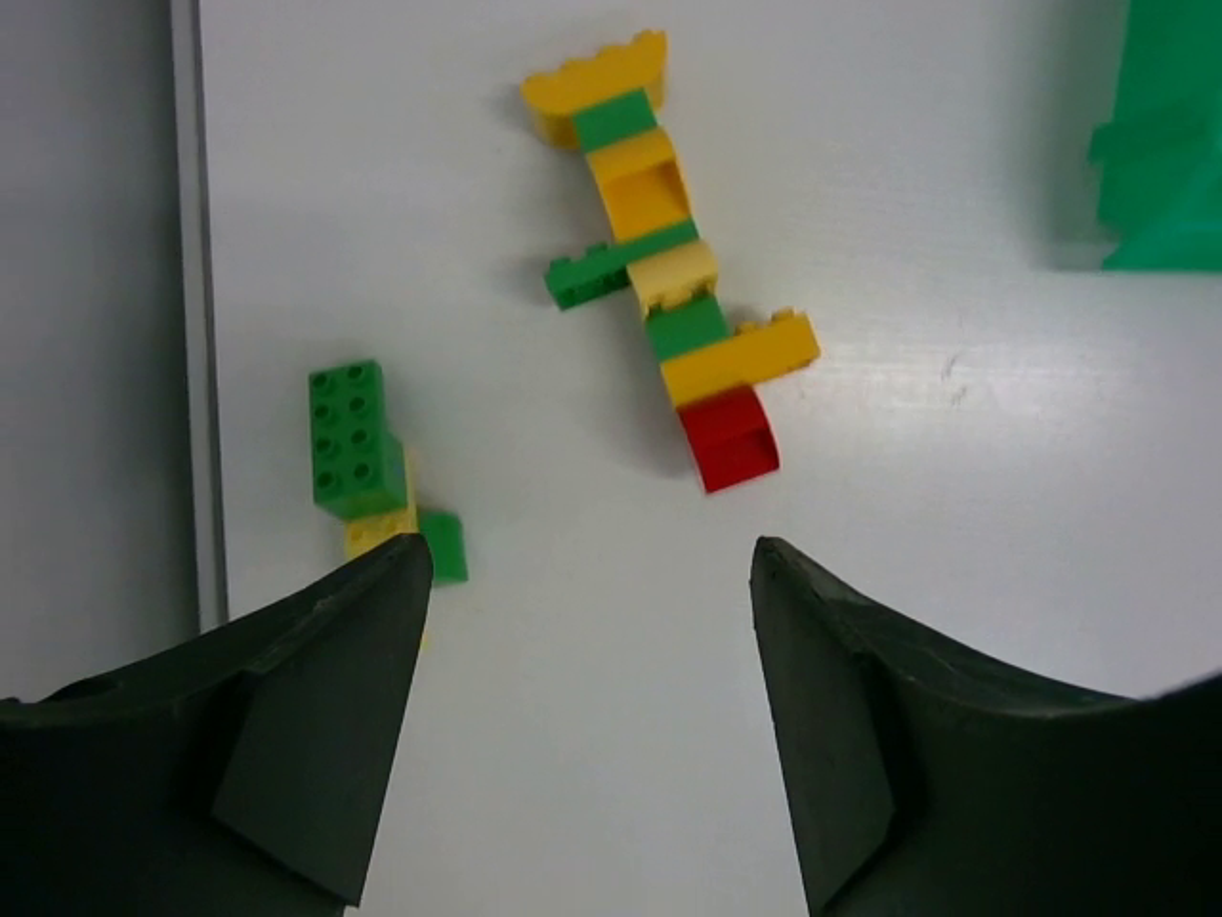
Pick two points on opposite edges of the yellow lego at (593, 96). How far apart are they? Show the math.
True size ≈ 5.6 cm
Edges: (534, 120), (663, 68)
Size in the image = √((663 − 534)² + (120 − 68)²) = 139 px
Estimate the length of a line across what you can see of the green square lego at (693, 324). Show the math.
True size ≈ 3.2 cm
Edges: (649, 340), (723, 314)
Size in the image = √((723 − 649)² + (340 − 314)²) = 78 px
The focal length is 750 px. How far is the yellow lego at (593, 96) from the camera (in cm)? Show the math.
Depth = focal length × true size ÷ size in the image = 750 × 5.6 ÷ 139 = 30.2 cm
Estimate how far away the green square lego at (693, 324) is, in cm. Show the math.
Depth = focal length × true size ÷ size in the image = 750 × 3.2 ÷ 78 = 30.8 cm
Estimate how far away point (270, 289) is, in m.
0.347
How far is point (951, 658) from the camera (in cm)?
8.5
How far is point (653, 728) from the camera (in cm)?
38.2
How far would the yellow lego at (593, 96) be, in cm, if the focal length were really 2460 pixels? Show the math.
Depth = focal length × true size ÷ size in the image = 2460 × 5.6 ÷ 139 = 99.1 cm
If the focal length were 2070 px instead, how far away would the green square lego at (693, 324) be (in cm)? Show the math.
Depth = focal length × true size ÷ size in the image = 2070 × 3.2 ÷ 78 = 84.9 cm
